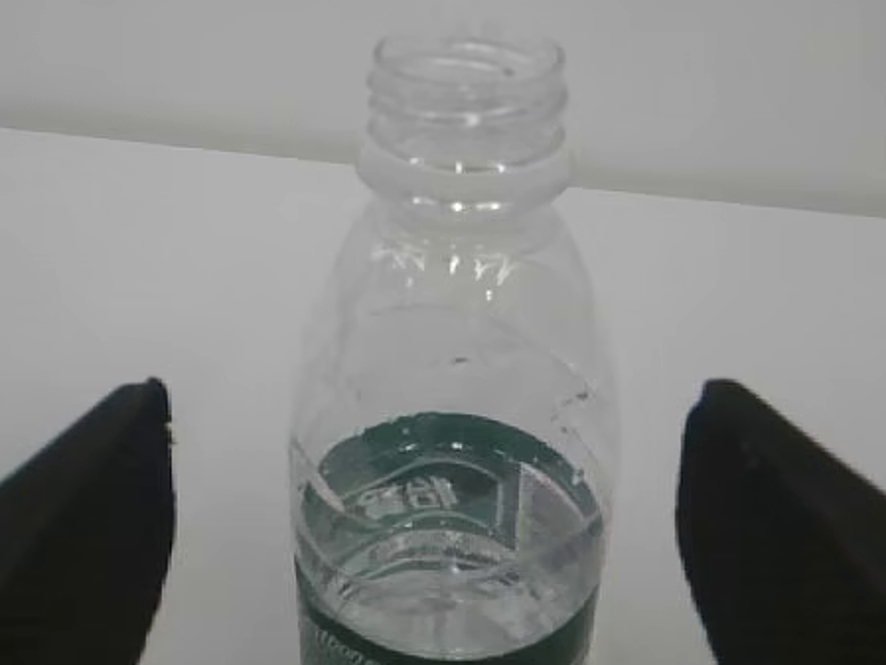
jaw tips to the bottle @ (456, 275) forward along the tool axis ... 0.249 meters
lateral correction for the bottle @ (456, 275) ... right
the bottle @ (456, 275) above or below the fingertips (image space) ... above
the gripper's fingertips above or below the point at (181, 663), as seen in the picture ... above
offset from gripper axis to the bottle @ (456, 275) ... right 0.019 meters / down 0.111 meters
